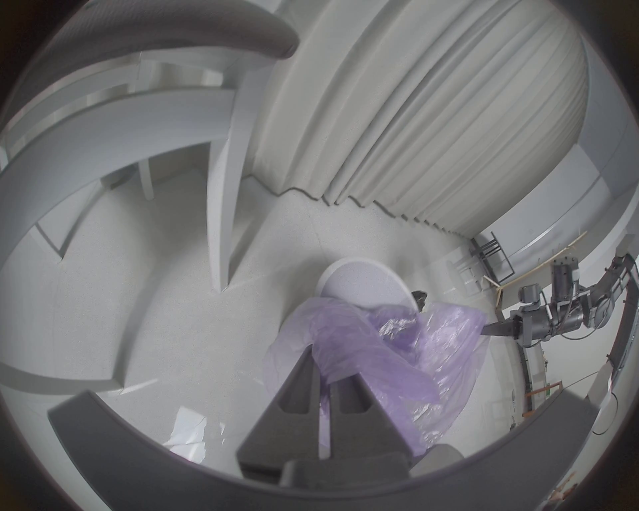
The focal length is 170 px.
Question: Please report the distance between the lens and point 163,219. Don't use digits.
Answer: three hundred seventy-five millimetres

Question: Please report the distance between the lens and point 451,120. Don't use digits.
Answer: five hundred thirty-three millimetres

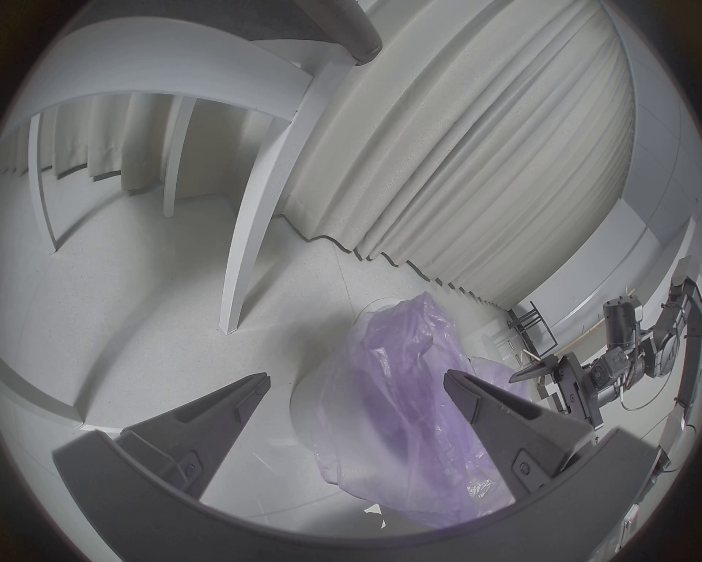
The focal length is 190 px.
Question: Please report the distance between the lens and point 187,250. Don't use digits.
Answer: three hundred sixty-one millimetres

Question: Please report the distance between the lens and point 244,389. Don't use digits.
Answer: seventy-one millimetres

